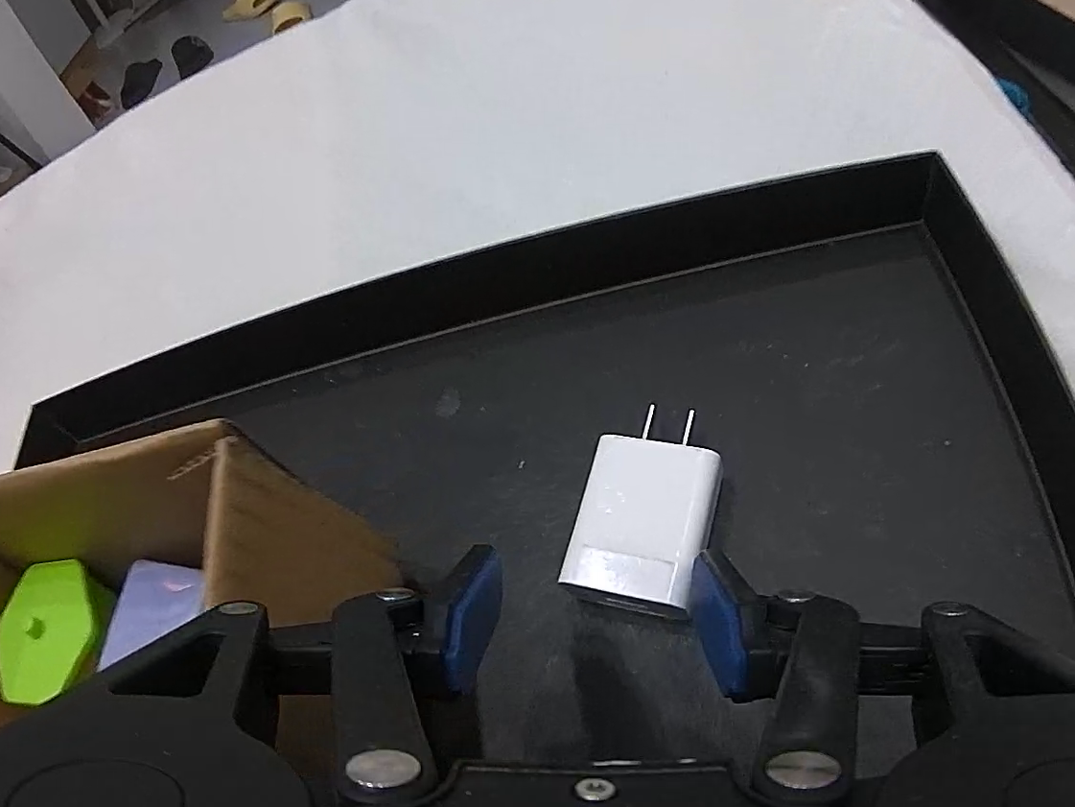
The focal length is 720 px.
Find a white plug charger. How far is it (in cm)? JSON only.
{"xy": [651, 496], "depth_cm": 18.2}
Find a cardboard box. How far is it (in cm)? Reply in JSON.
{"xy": [193, 496], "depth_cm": 14.7}
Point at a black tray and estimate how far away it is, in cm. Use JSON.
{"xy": [849, 336], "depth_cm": 21.2}
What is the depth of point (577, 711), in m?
0.174
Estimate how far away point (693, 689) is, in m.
0.171
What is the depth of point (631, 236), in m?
0.223
